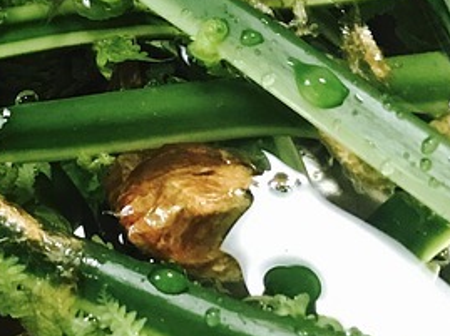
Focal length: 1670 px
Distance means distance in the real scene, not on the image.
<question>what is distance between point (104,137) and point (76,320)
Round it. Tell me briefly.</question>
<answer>Roughly 1 inch.</answer>
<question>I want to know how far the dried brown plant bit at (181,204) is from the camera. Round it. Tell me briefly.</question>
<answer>About 9 inches from the camera.</answer>
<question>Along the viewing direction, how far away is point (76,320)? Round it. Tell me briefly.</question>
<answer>9 inches.</answer>
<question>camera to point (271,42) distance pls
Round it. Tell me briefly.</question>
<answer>The depth is 9 inches.</answer>
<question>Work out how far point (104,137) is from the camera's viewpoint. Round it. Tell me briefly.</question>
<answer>Roughly 9 inches from the viewpoint.</answer>
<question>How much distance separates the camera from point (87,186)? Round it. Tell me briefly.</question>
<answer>Its depth is about 9 inches.</answer>
